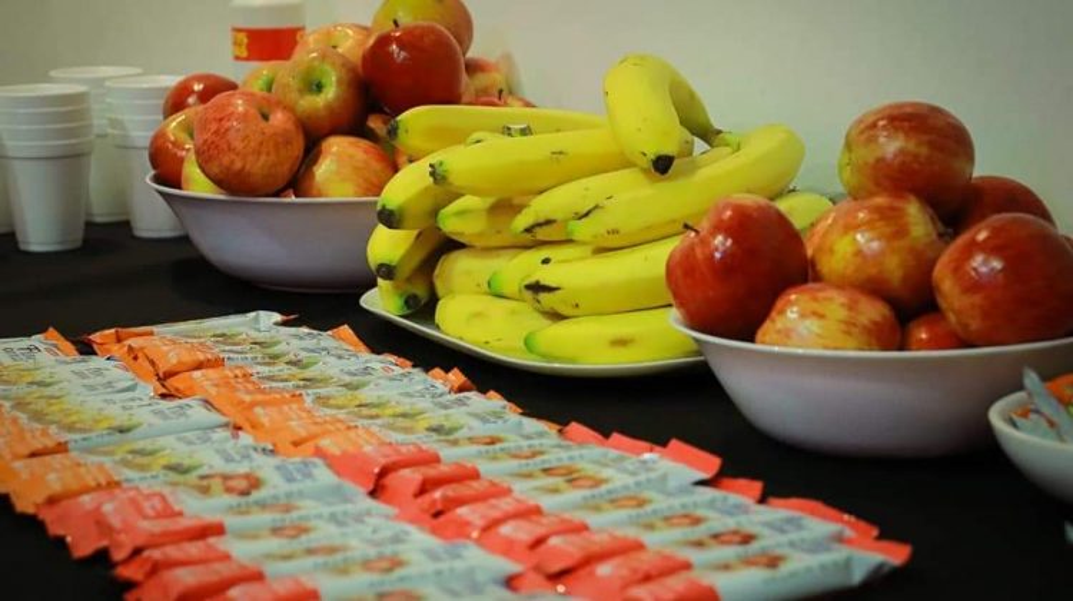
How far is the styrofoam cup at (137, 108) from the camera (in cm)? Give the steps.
Edges: (105, 106), (162, 108)
Actual size ≈ 6.7 cm
Size in pixels = √((162 − 105)² + (108 − 106)²) = 57 px
Focal length ≈ 1610 px
Depth = focal length × actual size / size in pixels = 1610 × 6.7 / 57 = 189.2 cm
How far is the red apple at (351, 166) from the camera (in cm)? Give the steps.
Edges: (300, 170), (396, 170)
Actual size ≈ 8.9 cm
Size in pixels = 396 − 300 = 96 px
Depth = focal length × actual size / size in pixels = 1610 × 8.9 / 96 = 149.3 cm
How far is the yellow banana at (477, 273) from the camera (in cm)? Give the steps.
Edges: (439, 259), (526, 250)
Actual size ≈ 7.2 cm
Size in pixels = √((526 − 439)² + (259 − 250)²) = 87 px
Depth = focal length × actual size / size in pixels = 1610 × 7.2 / 87 = 133.2 cm
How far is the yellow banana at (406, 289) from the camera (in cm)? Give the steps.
Edges: (378, 301), (432, 283)
Actual size ≈ 5.0 cm
Size in pixels = √((432 − 378)² + (301 − 283)²) = 57 px
Depth = focal length × actual size / size in pixels = 1610 × 5.0 / 57 = 141.2 cm
